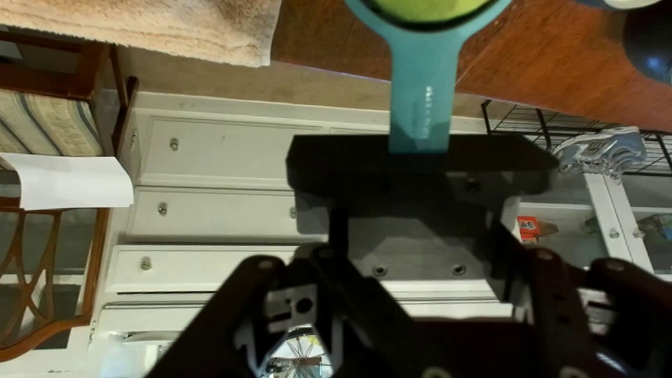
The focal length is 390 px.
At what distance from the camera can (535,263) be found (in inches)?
4.60

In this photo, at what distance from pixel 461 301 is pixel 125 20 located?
1.29 m

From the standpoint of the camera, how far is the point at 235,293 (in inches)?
4.00

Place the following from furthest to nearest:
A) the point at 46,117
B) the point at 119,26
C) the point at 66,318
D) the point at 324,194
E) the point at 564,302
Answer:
1. the point at 66,318
2. the point at 46,117
3. the point at 119,26
4. the point at 324,194
5. the point at 564,302

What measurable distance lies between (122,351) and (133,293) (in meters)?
0.22

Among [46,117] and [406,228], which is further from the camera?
[46,117]

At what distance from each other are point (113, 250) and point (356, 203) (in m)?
1.24

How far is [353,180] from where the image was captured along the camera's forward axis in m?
0.14

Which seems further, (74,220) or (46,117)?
(74,220)

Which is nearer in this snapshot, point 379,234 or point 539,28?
point 379,234

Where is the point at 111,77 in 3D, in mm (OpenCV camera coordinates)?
(-643, -319, 1085)

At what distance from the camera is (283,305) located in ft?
0.38

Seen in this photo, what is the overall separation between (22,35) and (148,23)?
1.25 meters

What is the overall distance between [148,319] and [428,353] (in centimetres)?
125.2

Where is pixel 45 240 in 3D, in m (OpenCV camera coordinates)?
(-0.879, 0.149, 1.156)

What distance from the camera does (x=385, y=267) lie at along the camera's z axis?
0.15 meters

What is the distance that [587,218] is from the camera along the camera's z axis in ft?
5.34

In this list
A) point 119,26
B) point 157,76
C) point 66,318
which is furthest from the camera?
point 157,76

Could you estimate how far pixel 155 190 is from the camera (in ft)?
4.21

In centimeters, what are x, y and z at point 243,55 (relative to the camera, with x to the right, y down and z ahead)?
(-6.5, -9.1, 26.0)

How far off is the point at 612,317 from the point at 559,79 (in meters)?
0.24

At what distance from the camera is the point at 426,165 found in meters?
0.14

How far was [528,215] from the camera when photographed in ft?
5.25
